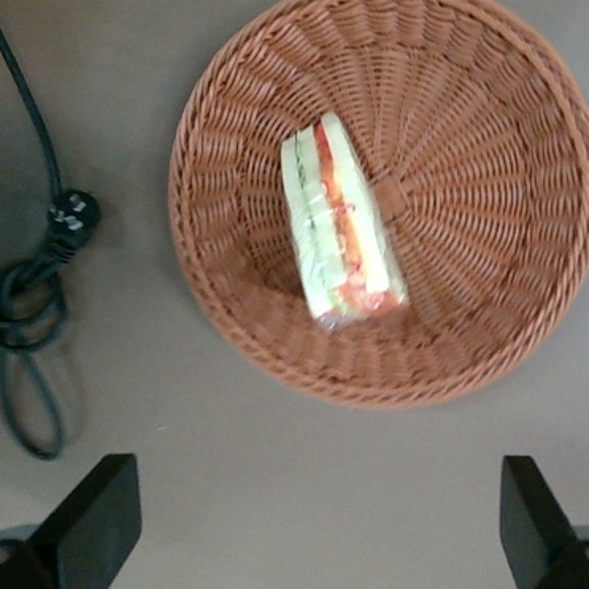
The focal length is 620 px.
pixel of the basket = (x=527, y=164)
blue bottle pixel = not found
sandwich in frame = yes
